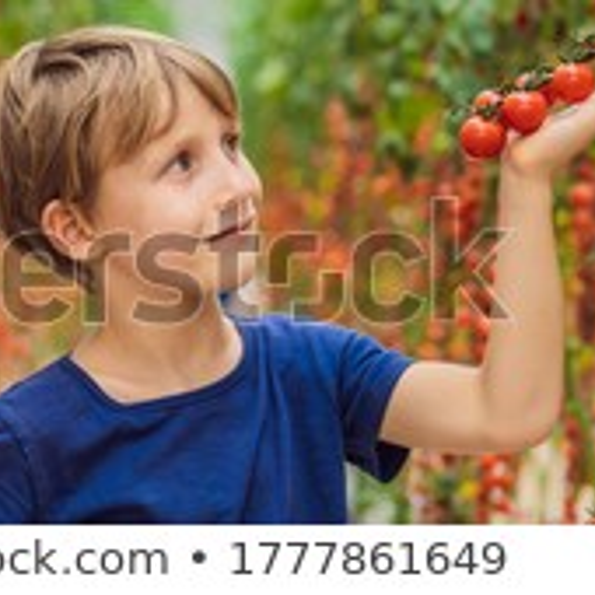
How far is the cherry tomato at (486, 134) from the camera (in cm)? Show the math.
Endpoints: (458, 136), (508, 136)
Real size ≈ 2.9 cm
Apparent size = 508 - 458 = 50 px
Focal length ≈ 3940 px
Distance from the camera = focal length × real size / apparent size = 3940 × 2.9 / 50 = 228.5 cm
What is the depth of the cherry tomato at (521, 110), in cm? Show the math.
Endpoints: (499, 110), (549, 110)
Real size ≈ 2.8 cm
Apparent size = 549 - 499 = 50 px
Distance from the camera = focal length × real size / apparent size = 3940 × 2.8 / 50 = 220.6 cm
